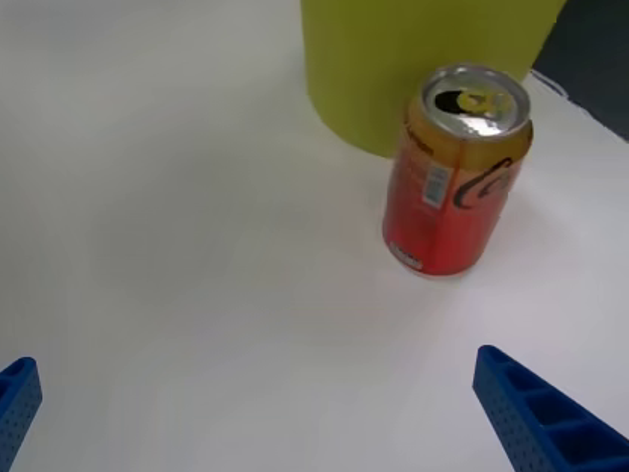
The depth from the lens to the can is thirty centimetres.
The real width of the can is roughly six centimetres.
